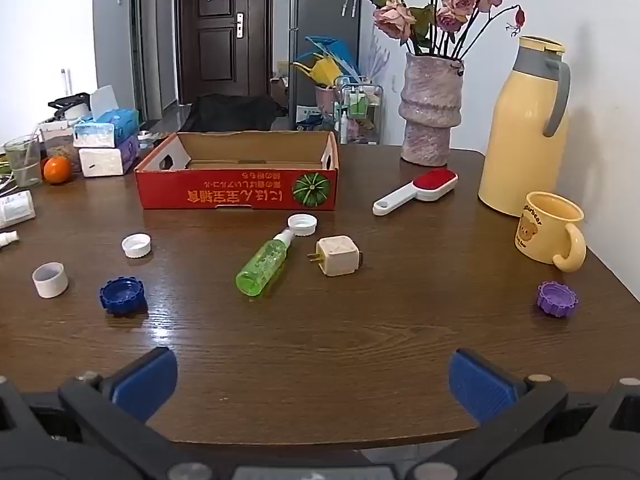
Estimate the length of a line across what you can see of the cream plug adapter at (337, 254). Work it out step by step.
Real size ≈ 5.0 cm
Endpoints: (335, 236), (341, 275)
Apparent size = √((341 − 335)² + (275 − 236)²) = 39 px
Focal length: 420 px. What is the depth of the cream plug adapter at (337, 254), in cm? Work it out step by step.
Distance = focal length × real size ÷ apparent size = 420 × 5.0 ÷ 39 = 53.8 cm
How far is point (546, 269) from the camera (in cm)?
53.6
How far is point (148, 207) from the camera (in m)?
0.659
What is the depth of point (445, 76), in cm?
75.5
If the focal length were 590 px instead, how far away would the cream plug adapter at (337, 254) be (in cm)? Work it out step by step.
Distance = focal length × real size ÷ apparent size = 590 × 5.0 ÷ 39 = 75.6 cm
